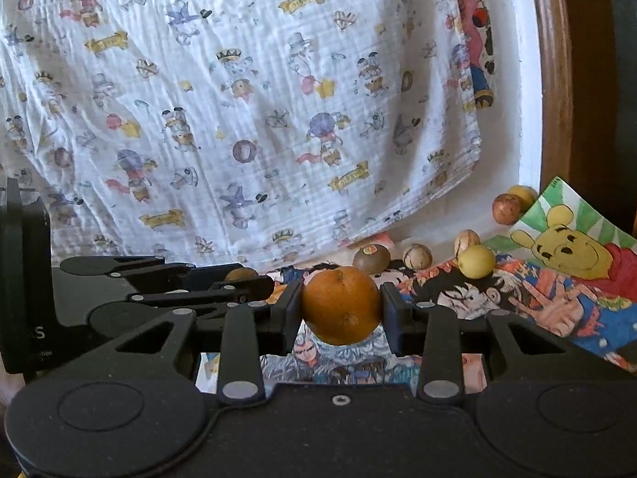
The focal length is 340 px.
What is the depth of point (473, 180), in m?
0.69
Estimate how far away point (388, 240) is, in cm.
65.1
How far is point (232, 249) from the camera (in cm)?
53.5
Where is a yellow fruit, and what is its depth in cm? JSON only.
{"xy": [476, 261], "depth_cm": 51.2}
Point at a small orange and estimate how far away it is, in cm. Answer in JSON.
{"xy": [341, 301], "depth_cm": 11.8}
